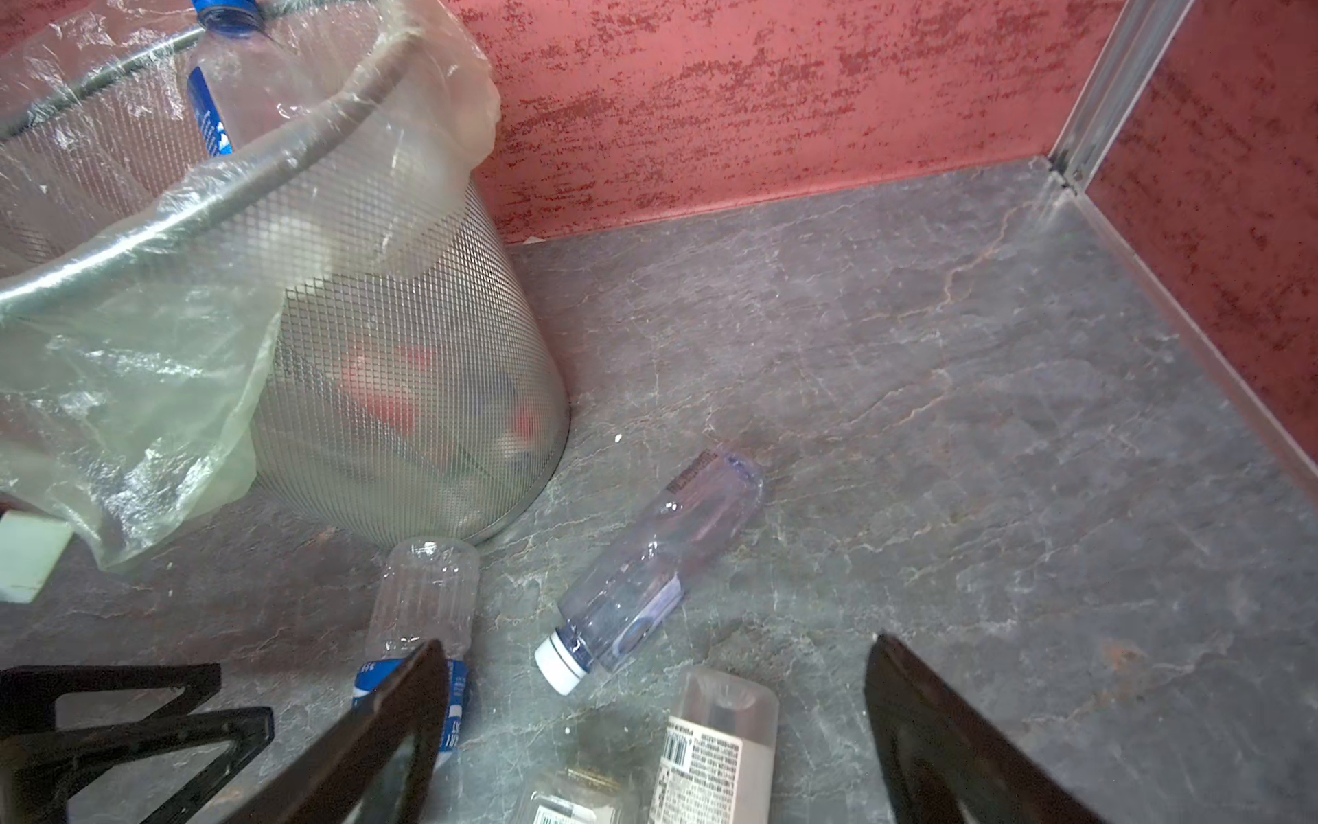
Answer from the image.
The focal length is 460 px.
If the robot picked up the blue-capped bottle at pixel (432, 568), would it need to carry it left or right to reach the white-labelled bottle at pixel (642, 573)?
right
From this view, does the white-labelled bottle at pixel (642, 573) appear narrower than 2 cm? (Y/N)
N
